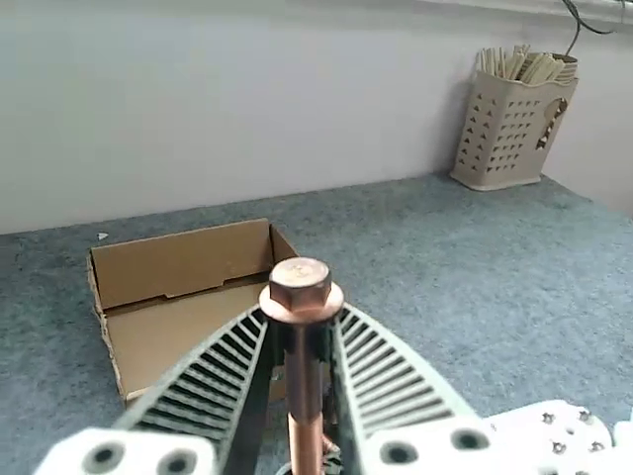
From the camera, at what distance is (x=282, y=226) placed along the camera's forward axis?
50.8 cm

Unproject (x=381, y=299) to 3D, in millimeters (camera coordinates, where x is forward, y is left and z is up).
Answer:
(414, -60, -58)

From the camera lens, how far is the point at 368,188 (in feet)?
2.044

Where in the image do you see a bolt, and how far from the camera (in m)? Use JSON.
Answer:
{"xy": [302, 287], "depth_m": 0.111}

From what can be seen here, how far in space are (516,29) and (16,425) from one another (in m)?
0.700

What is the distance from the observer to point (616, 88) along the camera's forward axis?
2.497 feet

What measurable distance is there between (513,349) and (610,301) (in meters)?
0.155

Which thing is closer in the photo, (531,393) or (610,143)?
(531,393)

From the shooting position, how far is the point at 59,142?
42.4 centimetres

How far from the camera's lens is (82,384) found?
30.2 centimetres

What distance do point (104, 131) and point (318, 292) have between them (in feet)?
1.319

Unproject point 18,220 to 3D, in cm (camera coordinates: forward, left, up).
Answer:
(44.1, 29.3, 1.7)

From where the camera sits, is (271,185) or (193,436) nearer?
(193,436)

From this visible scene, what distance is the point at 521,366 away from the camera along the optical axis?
1.181 feet

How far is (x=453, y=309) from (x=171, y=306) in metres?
0.251

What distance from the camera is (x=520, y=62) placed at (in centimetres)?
61.4

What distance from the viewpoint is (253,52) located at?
1.525 ft

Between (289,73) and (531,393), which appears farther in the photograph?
(289,73)
